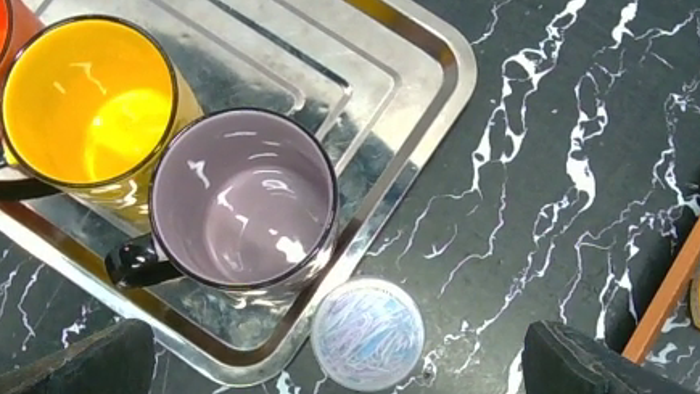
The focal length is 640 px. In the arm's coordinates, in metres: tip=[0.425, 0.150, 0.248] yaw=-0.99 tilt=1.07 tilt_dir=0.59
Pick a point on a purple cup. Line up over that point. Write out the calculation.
Purple cup: at (243, 198)
Spot straight below the gripper: (355, 357)
Error right in the image ~ -0.067 m
Error up in the image ~ 0.094 m
Image right, in the arm's axes = (cos(yaw), sin(yaw)) = (cos(-0.99), sin(-0.99)) = (0.549, -0.836)
Image up, in the arm's axes = (-sin(yaw), cos(yaw)) = (0.836, 0.549)
Move = error right * image right + error up * image up = -0.067 * (0.549, -0.836) + 0.094 * (0.836, 0.549) = (0.042, 0.108) m
New position = tip + move = (0.425, 0.150) + (0.042, 0.108) = (0.467, 0.258) m
Distance to move = sqrt(0.042**2 + 0.108**2) = 0.116 m
Lined up already (within 0.02 m)? 0.116 >= 0.02, so no
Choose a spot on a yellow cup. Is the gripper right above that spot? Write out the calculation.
Yellow cup: at (97, 97)
Spot straight below the gripper: (355, 357)
Error right in the image ~ -0.152 m
Error up in the image ~ 0.153 m
Image right, in the arm's axes = (cos(yaw), sin(yaw)) = (cos(-0.99), sin(-0.99)) = (0.549, -0.836)
Image up, in the arm's axes = (-sin(yaw), cos(yaw)) = (0.836, 0.549)
Move = error right * image right + error up * image up = -0.152 * (0.549, -0.836) + 0.153 * (0.836, 0.549) = (0.044, 0.211) m
New position = tip + move = (0.425, 0.150) + (0.044, 0.211) = (0.469, 0.361) m
Distance to move = sqrt(0.044**2 + 0.211**2) = 0.216 m
Lined up (within 0.02 m)? 0.216 >= 0.02, so no
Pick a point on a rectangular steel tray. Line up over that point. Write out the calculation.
Rectangular steel tray: at (267, 21)
Spot straight below the gripper: (355, 357)
Error right in the image ~ -0.057 m
Error up in the image ~ 0.213 m
Image right, in the arm's axes = (cos(yaw), sin(yaw)) = (cos(-0.99), sin(-0.99)) = (0.549, -0.836)
Image up, in the arm's axes = (-sin(yaw), cos(yaw)) = (0.836, 0.549)
Move = error right * image right + error up * image up = -0.057 * (0.549, -0.836) + 0.213 * (0.836, 0.549) = (0.147, 0.165) m
New position = tip + move = (0.425, 0.150) + (0.147, 0.165) = (0.572, 0.315) m
Distance to move = sqrt(0.147**2 + 0.165**2) = 0.221 m
Lined up already (within 0.02 m)? 0.221 >= 0.02, so no
